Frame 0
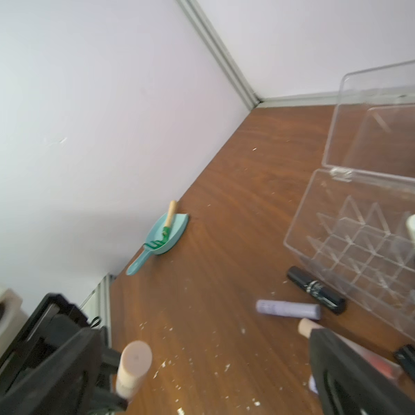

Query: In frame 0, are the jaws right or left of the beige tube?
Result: right
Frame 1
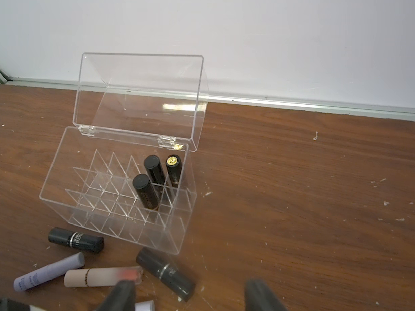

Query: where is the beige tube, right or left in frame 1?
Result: left
